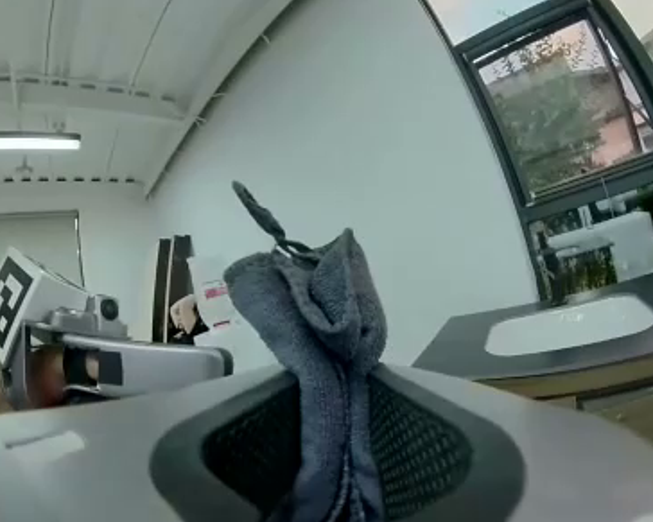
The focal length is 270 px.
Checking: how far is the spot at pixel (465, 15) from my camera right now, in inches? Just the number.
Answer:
40.9
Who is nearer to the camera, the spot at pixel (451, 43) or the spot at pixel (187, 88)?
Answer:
spot at pixel (451, 43)
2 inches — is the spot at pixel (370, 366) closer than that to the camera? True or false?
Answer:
False.
